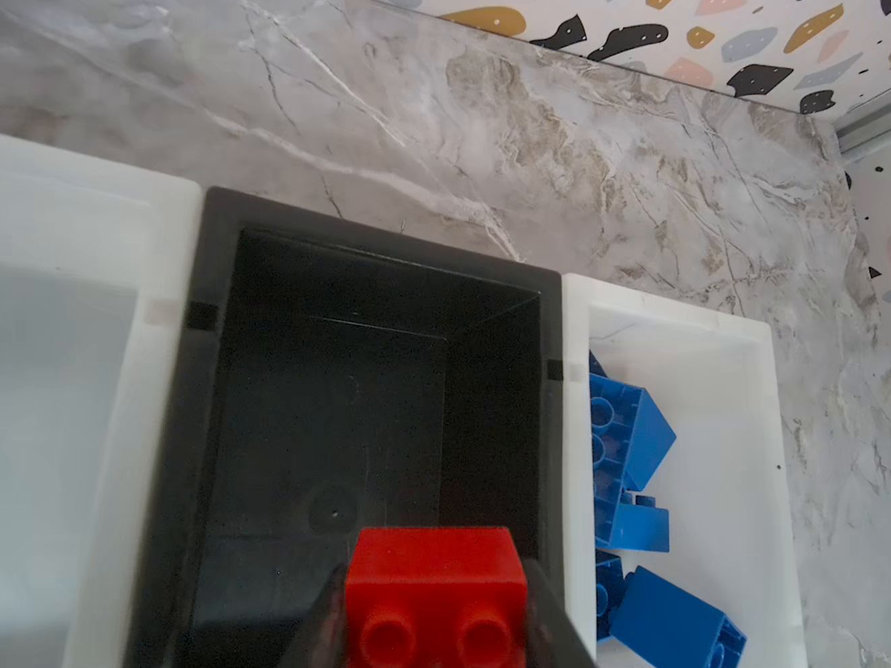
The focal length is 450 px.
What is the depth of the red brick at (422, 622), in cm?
7.5
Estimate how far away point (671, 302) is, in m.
0.188
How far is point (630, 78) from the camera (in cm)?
32.7
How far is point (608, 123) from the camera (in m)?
0.309
